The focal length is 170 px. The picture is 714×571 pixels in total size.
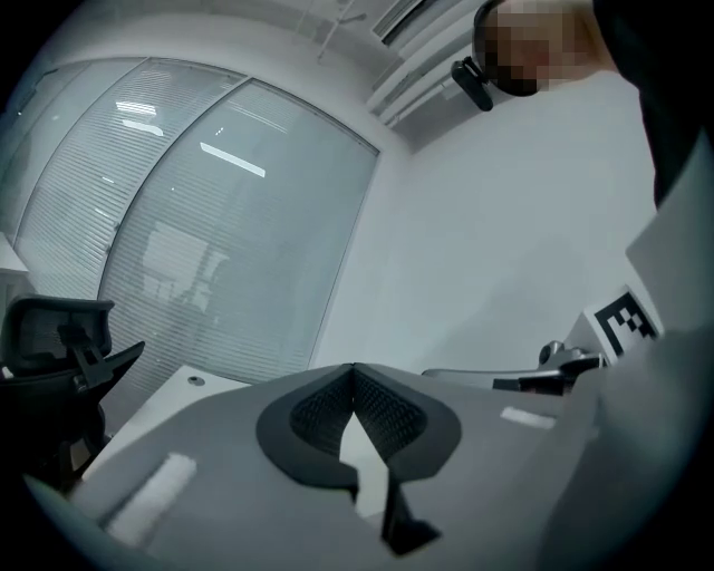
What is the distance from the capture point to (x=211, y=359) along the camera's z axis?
0.520 meters

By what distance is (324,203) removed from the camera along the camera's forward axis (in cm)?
80.4

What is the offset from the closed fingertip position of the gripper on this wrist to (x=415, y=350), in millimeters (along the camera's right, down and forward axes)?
(234, 226, 523)

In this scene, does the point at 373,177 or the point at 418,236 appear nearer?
the point at 418,236

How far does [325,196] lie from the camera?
0.807 meters

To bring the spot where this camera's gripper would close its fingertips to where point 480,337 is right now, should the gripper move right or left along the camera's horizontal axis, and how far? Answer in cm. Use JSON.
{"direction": "right", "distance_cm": 38.9}

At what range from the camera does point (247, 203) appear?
612 millimetres

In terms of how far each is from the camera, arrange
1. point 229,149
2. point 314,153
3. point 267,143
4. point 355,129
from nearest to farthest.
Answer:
point 229,149 → point 267,143 → point 314,153 → point 355,129

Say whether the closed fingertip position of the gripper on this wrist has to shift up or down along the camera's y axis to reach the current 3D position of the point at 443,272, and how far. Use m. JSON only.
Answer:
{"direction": "up", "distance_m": 0.093}

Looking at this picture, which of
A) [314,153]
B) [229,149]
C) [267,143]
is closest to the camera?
[229,149]

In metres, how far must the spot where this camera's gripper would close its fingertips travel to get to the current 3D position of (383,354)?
0.727

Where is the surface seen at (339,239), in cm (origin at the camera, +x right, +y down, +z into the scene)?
(-8.3, -22.2, 84.6)

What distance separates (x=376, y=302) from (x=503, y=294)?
62.1 cm

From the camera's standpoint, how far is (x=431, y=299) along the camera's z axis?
660mm

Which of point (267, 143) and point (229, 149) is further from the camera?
point (267, 143)

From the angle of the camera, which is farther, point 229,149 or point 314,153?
point 314,153

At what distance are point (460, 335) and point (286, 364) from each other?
71.7 cm

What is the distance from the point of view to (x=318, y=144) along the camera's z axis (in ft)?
2.581

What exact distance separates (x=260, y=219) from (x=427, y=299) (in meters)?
0.795

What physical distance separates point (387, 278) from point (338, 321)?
1.185 ft

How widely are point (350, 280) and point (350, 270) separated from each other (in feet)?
0.171

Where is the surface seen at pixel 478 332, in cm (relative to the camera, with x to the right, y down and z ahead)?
(39.6, 16.5, 46.3)

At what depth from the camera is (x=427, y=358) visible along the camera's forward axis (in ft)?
1.885

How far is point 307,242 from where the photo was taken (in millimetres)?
756

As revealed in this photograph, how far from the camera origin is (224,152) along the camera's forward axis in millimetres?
538

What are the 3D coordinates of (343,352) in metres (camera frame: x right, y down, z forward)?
(-0.065, 0.359, 0.809)

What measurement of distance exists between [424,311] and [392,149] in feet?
4.013
